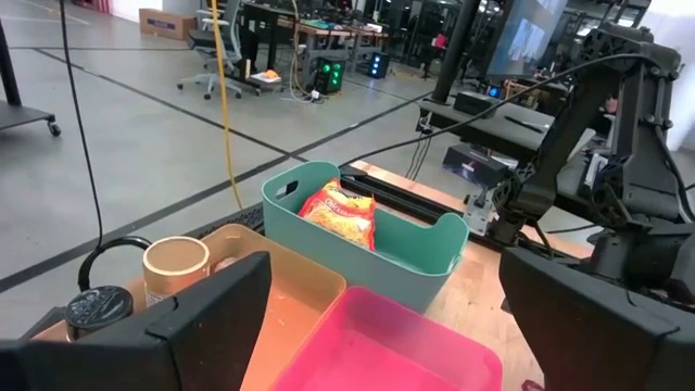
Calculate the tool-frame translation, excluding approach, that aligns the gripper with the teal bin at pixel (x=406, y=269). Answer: The sideways and vertical offset from the gripper's axis to the teal bin at pixel (x=406, y=269) is 2 in right and 6 in down.
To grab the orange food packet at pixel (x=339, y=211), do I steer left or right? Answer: Should be left.
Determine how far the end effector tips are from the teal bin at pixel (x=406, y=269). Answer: Looks like 11 in.
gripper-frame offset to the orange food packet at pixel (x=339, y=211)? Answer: It's 1 in left, 6 in down and 16 in forward.
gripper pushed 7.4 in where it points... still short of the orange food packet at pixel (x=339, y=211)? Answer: yes
